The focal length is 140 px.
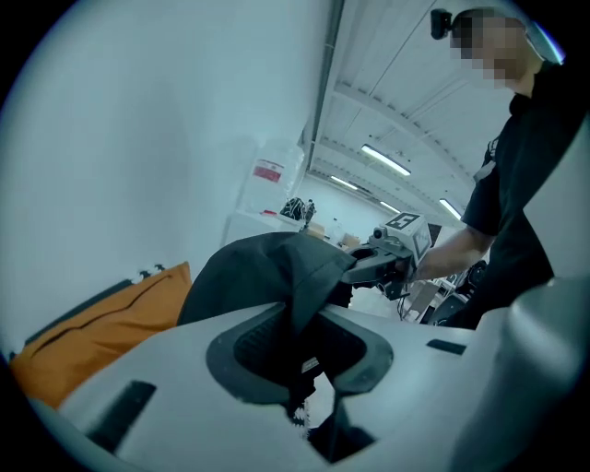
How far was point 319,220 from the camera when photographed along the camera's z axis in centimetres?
550.5

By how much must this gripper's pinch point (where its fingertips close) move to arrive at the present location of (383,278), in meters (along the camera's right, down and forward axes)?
(0.152, 0.025, 0.113)

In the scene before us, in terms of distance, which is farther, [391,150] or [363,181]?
[363,181]

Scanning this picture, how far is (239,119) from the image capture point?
496 millimetres

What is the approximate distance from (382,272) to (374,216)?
596.6cm

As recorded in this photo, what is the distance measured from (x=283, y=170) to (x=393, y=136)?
8.637 ft

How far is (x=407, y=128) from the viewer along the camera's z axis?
1.402m

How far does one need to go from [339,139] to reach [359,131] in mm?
721

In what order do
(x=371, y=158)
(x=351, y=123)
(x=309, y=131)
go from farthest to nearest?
(x=371, y=158) → (x=309, y=131) → (x=351, y=123)

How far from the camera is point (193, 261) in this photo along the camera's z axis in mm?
584

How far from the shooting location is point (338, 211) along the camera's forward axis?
5349 millimetres

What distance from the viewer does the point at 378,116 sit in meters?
1.477

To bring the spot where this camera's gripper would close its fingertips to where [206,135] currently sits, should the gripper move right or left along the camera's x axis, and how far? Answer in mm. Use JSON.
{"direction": "left", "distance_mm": 325}

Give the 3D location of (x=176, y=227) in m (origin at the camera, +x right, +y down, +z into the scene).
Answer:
(-0.440, -0.031, 0.424)

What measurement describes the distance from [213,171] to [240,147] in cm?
21.8

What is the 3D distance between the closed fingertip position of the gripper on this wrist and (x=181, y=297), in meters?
0.364

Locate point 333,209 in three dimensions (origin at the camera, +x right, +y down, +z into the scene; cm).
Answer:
(149.2, -103.1, 535.7)

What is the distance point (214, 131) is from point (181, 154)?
0.169m

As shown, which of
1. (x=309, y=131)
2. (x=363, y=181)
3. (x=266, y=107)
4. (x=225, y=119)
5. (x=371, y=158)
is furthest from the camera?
(x=363, y=181)

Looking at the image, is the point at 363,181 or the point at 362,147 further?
the point at 363,181

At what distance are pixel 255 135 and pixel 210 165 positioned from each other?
388 millimetres

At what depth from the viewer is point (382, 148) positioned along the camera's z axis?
2.466 m

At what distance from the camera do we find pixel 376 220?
525.9cm

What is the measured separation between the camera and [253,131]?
2.170 ft

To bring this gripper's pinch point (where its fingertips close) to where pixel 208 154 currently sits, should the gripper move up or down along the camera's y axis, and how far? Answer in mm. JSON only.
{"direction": "up", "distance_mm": 367}

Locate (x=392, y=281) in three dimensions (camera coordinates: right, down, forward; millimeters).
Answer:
(182, 87, 226)

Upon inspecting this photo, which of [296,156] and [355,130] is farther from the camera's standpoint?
[355,130]
